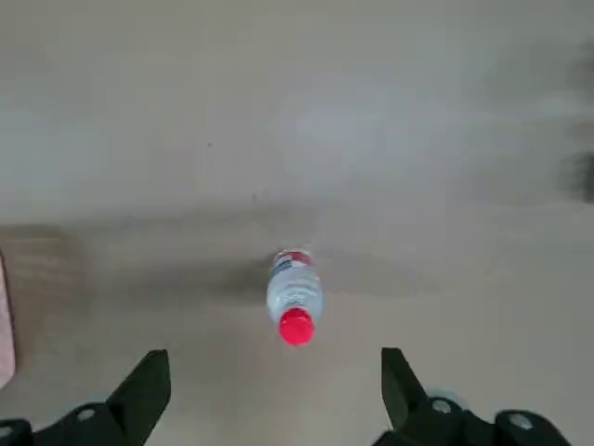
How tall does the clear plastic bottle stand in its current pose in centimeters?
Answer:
~19.2 cm
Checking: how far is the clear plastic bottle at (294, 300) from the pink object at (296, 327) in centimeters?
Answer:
~3.8 cm
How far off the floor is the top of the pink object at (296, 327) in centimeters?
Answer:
~19.3 cm
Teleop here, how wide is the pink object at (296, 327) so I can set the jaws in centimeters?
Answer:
~3.4 cm
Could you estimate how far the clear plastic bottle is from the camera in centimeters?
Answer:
~38.3 cm
